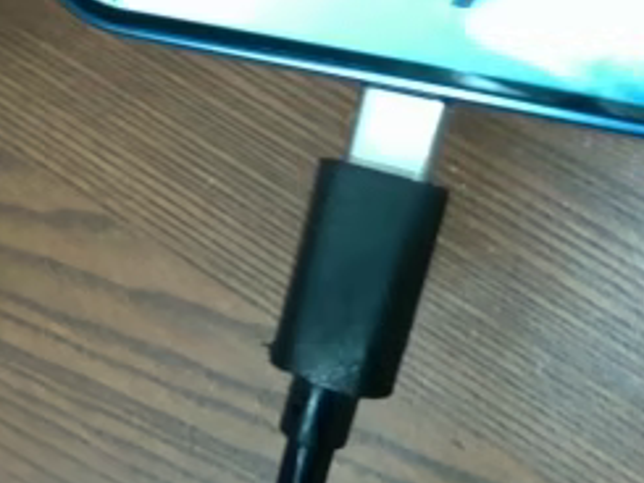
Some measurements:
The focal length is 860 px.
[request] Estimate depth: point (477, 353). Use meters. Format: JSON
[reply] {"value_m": 0.262}
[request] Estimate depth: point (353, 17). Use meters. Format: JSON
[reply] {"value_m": 0.076}
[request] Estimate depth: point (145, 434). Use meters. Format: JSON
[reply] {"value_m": 0.277}
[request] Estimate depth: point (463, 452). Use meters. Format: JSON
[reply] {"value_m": 0.259}
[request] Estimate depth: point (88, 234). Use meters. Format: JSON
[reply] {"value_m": 0.291}
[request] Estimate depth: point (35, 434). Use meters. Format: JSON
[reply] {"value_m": 0.284}
